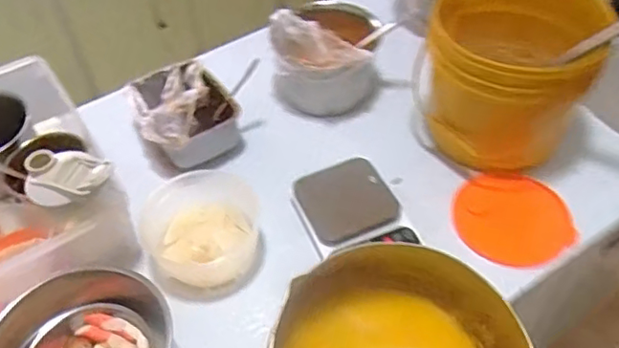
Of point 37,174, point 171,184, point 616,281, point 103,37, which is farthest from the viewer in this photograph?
point 103,37

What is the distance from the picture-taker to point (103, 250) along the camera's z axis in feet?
2.52

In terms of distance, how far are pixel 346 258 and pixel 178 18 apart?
1748 mm

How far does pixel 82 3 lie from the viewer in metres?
1.86

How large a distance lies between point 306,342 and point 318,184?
1.222ft

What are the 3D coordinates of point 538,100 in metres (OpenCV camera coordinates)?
(0.303, -0.097, 0.776)

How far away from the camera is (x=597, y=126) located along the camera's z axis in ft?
2.96

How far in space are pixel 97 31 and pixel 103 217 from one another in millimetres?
1390

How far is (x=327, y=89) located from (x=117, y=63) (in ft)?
4.24

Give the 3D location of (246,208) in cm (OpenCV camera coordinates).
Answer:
(-8.8, 4.9, 80.2)

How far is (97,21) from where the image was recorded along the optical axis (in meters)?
1.90

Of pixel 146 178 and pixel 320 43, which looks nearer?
pixel 320 43

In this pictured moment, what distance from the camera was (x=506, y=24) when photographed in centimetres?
89.3

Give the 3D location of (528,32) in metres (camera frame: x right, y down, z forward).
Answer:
(0.333, -0.215, 0.893)

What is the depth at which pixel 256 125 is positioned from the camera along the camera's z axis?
97.8cm

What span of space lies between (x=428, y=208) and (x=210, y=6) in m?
1.51

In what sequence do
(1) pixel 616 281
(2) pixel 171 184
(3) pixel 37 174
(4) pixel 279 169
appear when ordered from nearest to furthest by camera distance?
1. (3) pixel 37 174
2. (2) pixel 171 184
3. (4) pixel 279 169
4. (1) pixel 616 281

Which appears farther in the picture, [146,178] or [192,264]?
[146,178]

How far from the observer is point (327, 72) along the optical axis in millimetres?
881

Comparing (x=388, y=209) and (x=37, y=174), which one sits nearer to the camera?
(x=37, y=174)

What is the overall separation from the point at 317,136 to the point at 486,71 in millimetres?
286

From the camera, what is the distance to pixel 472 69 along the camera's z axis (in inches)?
31.27

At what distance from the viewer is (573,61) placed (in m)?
0.75
